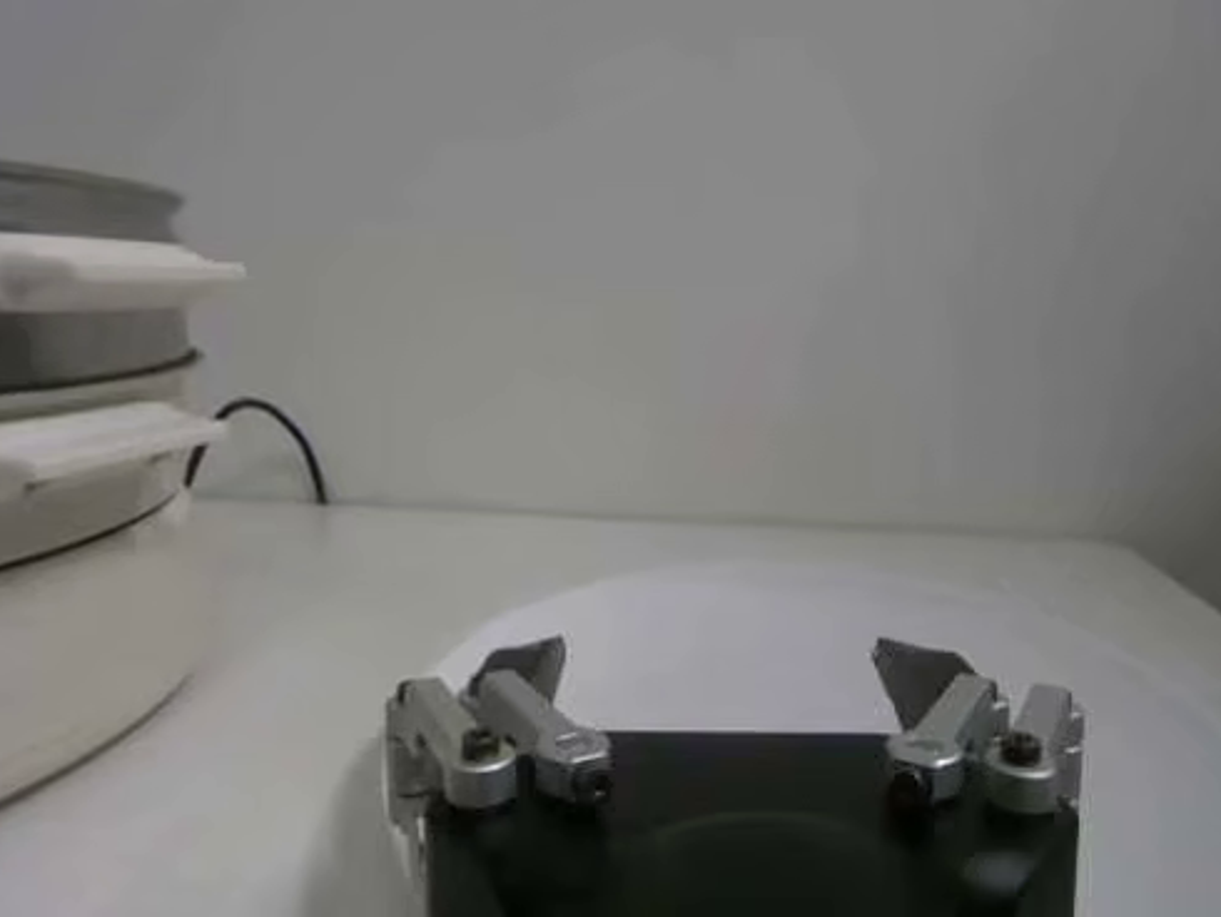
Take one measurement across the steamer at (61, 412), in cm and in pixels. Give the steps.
Real span ≈ 21.8 cm
Edge pixels: (61, 170), (61, 766)
Span in pixels = 766 - 170 = 596 px
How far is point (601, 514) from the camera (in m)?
0.657
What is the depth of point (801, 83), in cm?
56.8
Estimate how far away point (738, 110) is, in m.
0.575
